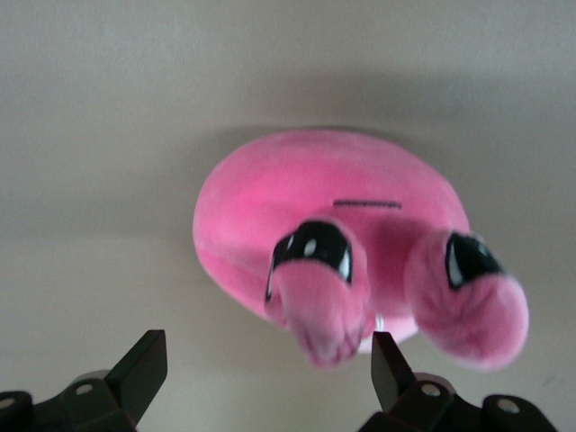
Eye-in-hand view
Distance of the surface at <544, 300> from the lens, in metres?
~0.370 metres
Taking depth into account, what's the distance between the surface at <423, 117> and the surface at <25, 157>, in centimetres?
~32.4 centimetres
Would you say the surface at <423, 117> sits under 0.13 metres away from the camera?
No
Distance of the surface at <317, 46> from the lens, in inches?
~10.2 inches
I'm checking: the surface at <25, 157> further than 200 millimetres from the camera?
Yes
